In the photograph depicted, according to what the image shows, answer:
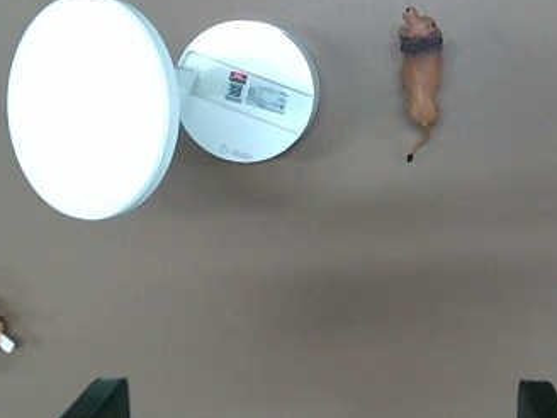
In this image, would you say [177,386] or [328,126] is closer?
[328,126]

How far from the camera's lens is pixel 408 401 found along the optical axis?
0.622 metres

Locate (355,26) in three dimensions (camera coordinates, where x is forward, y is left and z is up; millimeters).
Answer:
(549, -66, 156)

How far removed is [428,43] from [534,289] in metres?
0.250

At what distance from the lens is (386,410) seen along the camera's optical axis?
62.8 cm

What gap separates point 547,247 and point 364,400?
22.2cm

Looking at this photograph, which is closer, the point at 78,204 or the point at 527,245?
the point at 78,204

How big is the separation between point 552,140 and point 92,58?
0.385 m

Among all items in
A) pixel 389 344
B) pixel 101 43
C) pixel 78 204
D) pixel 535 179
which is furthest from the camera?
pixel 389 344

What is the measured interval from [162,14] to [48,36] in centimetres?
23.4

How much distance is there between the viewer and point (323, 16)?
55.2cm

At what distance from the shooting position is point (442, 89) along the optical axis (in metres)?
0.548

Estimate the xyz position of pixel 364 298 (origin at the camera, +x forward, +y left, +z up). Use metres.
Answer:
(0.605, -0.079, -0.081)

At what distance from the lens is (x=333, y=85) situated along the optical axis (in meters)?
0.565

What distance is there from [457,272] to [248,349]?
207 mm

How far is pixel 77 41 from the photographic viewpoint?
1.138ft

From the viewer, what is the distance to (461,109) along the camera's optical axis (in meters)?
0.550

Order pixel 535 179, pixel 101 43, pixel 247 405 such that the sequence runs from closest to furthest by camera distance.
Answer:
pixel 101 43 < pixel 535 179 < pixel 247 405

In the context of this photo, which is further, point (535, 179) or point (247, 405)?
point (247, 405)

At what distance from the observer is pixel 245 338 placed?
2.084ft

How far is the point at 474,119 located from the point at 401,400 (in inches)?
10.63

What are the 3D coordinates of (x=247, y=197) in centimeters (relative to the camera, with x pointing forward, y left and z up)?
(60.3, 2.7, 1.1)

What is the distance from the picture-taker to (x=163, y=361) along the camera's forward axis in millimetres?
655
